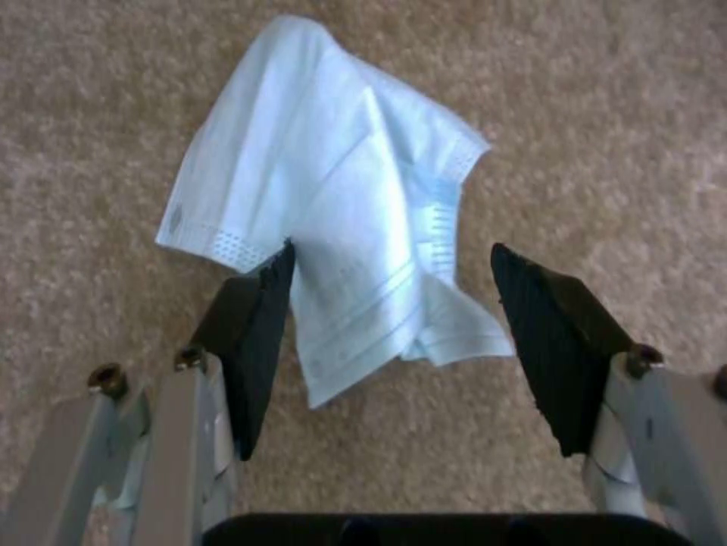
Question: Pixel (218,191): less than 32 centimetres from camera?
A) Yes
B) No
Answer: A) Yes

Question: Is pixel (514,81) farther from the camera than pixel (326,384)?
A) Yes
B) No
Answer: A) Yes

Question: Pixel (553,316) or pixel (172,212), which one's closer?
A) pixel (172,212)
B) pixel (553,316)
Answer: B) pixel (553,316)

